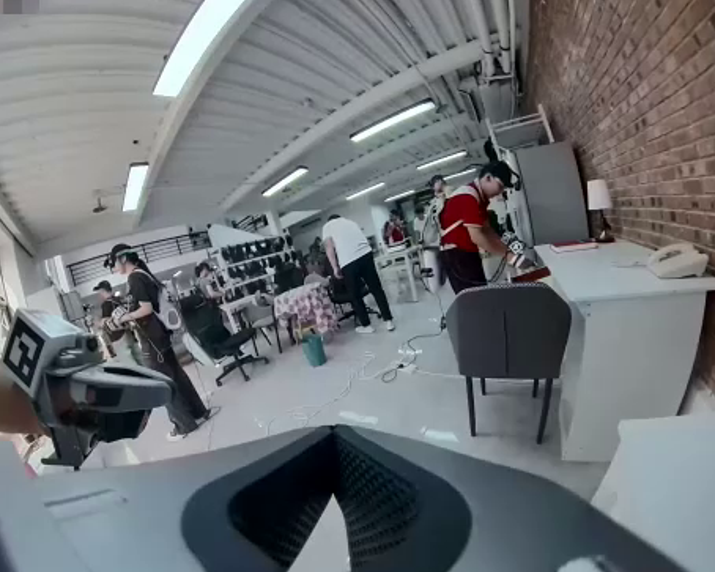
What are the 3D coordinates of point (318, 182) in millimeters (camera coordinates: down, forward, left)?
(-2120, 4623, 756)

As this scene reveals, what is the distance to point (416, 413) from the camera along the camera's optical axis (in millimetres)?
1309

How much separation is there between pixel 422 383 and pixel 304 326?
1694 mm

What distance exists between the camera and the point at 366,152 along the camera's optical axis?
4502mm

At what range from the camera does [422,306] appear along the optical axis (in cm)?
324.6

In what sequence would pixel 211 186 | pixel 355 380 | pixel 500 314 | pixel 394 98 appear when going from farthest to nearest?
1. pixel 211 186
2. pixel 394 98
3. pixel 355 380
4. pixel 500 314

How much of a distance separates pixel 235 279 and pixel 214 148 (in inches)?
82.91

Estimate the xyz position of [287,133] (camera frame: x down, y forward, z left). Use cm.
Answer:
(-223.0, 307.4, 96.9)

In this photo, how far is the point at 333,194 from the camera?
4743mm

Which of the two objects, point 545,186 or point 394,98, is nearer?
point 545,186

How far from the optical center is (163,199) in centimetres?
318.0

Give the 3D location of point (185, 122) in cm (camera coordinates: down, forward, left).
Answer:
(-181.5, 192.9, 178.9)

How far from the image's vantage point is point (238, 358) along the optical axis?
2.464 meters

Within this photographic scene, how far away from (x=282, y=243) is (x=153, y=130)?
305.5cm

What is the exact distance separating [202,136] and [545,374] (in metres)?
3.685

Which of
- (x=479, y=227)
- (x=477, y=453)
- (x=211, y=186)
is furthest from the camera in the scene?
(x=211, y=186)

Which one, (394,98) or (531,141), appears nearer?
(531,141)

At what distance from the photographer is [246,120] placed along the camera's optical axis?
241.5 cm

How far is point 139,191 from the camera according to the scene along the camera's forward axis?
2.158m

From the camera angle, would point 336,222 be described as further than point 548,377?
Yes

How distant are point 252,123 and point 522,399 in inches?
147.88

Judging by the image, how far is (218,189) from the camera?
384.5cm

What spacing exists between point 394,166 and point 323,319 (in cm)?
371.6
